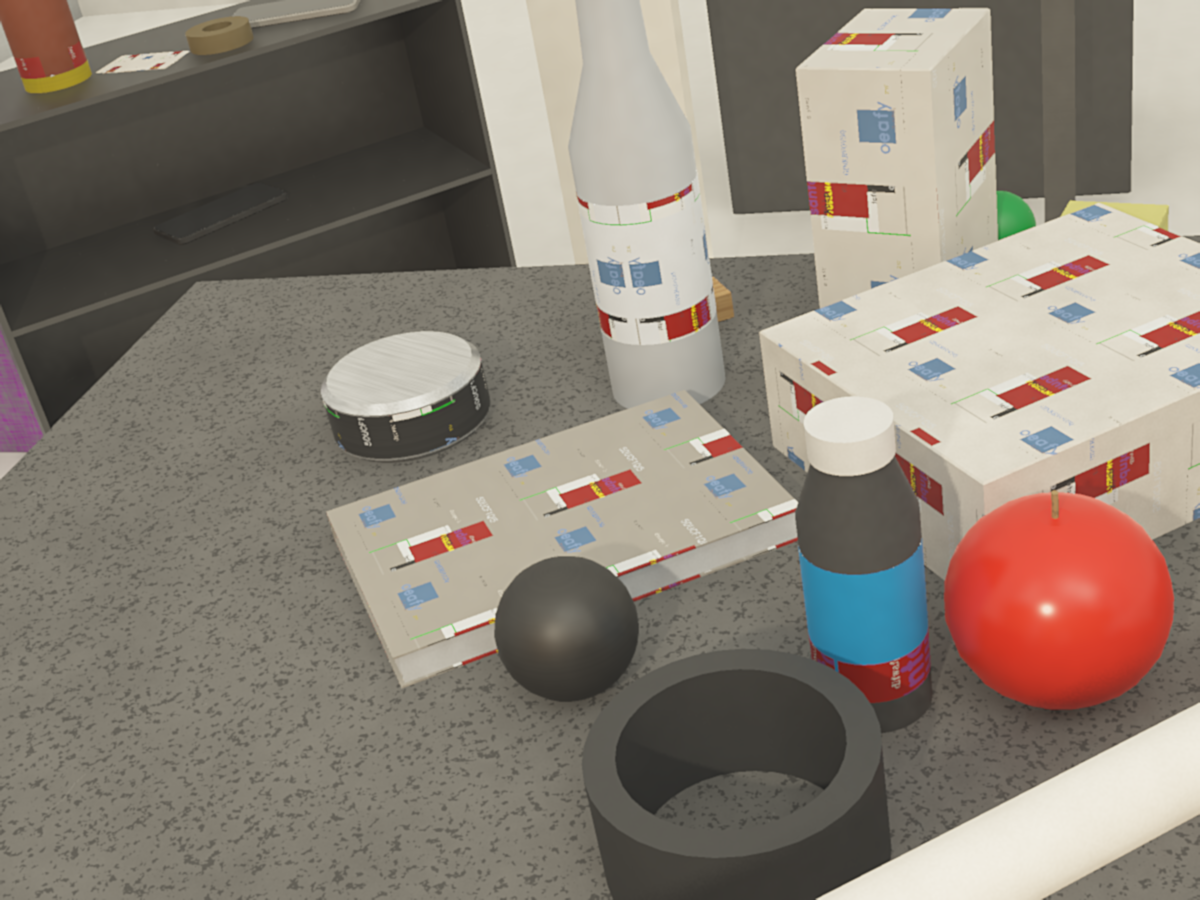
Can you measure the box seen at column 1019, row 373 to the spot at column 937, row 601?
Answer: Around 10.2 cm, point to point.
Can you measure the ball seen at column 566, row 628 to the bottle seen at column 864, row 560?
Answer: Around 11.8 cm, point to point.
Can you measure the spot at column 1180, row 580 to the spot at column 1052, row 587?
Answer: Around 12.0 cm, point to point.
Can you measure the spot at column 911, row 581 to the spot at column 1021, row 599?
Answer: Around 3.8 cm, point to point.
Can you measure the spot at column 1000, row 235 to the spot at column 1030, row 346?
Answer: Around 19.6 cm, point to point.
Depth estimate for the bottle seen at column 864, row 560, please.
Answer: Approximately 52.9 cm.
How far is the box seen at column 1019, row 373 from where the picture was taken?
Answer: 64.6 cm or so.
